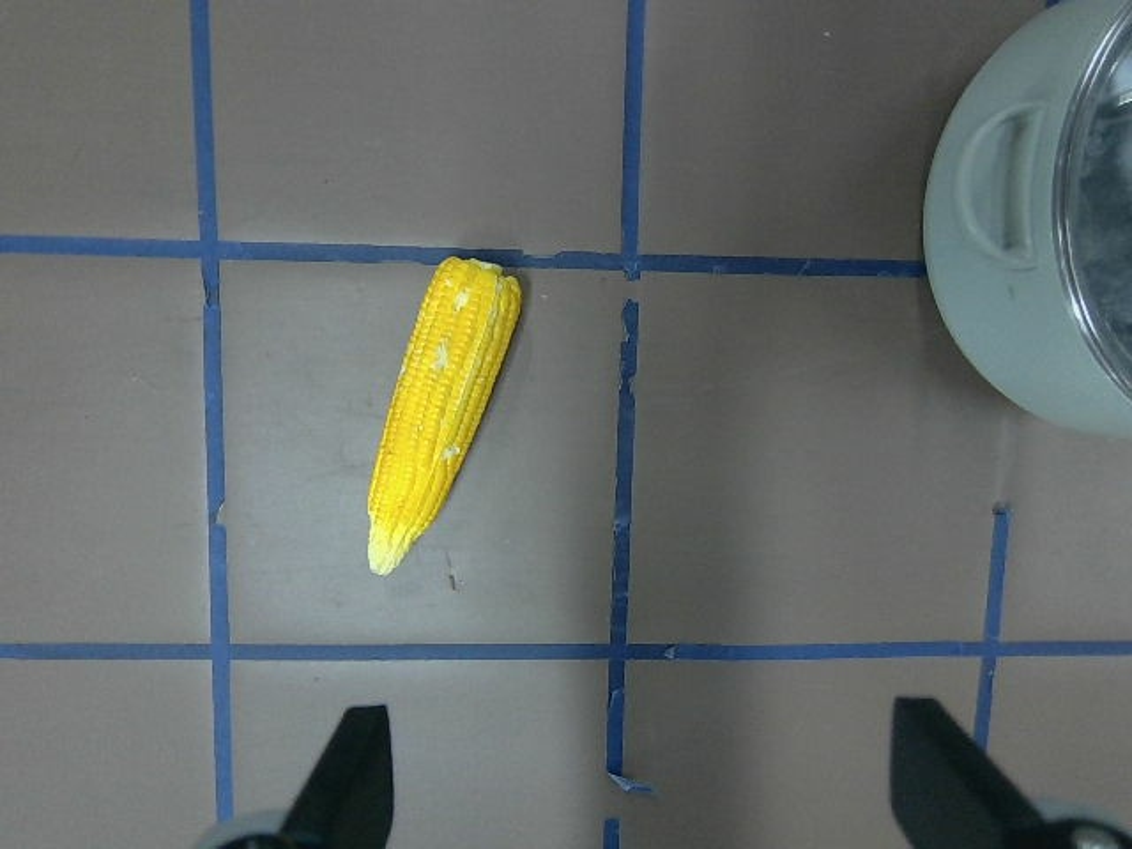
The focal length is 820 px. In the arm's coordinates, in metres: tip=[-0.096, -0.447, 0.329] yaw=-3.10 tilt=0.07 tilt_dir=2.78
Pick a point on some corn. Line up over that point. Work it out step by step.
Corn: pixel (469, 310)
Spot straight below the gripper: (557, 450)
Offset right in the picture ≈ -0.049 m
Offset up in the picture ≈ 0.083 m
Picture right, in the arm's axes = (cos(yaw), sin(yaw)) = (cos(-3.10), sin(-3.10)) = (-0.999, -0.042)
Picture up, in the arm's axes = (-sin(yaw), cos(yaw)) = (0.042, -0.999)
Move = offset right × picture right + offset up × picture up = -0.049 × (-0.999, -0.042) + 0.083 × (0.042, -0.999) = (0.052, -0.081) m
Target = tip + move = (-0.096, -0.447) + (0.052, -0.081) = (-0.044, -0.528) m
Length of the move = √(0.052² + (-0.081)²) = 0.096 m
Already lined up (within 0.02 m)? 0.096 ≥ 0.02, so no
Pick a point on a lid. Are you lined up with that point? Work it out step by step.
Lid: pixel (1093, 158)
Spot straight below the gripper: (557, 450)
Offset right in the picture ≈ 0.234 m
Offset up in the picture ≈ 0.146 m
Picture right, in the arm's axes = (cos(yaw), sin(yaw)) = (cos(-3.10), sin(-3.10)) = (-0.999, -0.042)
Picture up, in the arm's axes = (-sin(yaw), cos(yaw)) = (0.042, -0.999)
Move = offset right × picture right + offset up × picture up = 0.234 × (-0.999, -0.042) + 0.146 × (0.042, -0.999) = (-0.228, -0.156) m
Target = tip + move = (-0.096, -0.447) + (-0.228, -0.156) = (-0.324, -0.603) m
Length of the move = √((-0.228)² + (-0.156)²) = 0.276 m
Lined up (within 0.02 m)? 0.276 ≥ 0.02, so no
